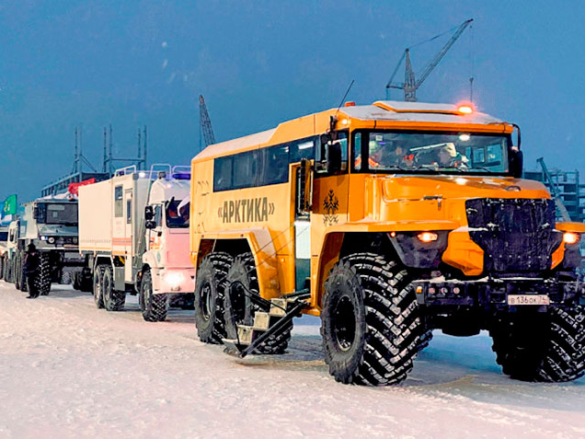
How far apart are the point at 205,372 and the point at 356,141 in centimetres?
354

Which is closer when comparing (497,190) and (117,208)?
(497,190)

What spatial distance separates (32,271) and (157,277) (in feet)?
35.2

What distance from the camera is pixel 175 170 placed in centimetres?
2161

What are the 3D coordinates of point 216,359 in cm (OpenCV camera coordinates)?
(-110, 203, 1400)

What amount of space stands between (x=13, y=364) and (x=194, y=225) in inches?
209

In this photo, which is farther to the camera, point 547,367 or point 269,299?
point 269,299

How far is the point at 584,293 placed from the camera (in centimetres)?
1094

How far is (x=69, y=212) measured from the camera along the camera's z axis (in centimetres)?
3247

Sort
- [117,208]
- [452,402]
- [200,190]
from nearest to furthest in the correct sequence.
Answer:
[452,402] → [200,190] → [117,208]

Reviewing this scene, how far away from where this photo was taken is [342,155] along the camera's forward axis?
12157 millimetres

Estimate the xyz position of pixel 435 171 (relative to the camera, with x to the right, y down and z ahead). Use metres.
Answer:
(1.79, -0.60, 12.07)

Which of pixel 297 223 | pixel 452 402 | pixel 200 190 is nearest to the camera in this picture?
pixel 452 402

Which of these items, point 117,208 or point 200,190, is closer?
point 200,190

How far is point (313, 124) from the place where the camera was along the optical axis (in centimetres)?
1313

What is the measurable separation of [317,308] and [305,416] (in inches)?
147

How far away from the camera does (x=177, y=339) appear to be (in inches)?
665

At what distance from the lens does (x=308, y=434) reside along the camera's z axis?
827 cm

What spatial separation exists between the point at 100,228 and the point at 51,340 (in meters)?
8.92

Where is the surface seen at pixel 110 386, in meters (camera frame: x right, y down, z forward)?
(-2.10, 1.93, 11.12)

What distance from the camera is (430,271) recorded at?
1085cm

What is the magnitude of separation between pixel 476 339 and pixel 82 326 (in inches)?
304

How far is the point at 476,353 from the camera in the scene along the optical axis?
15291 millimetres
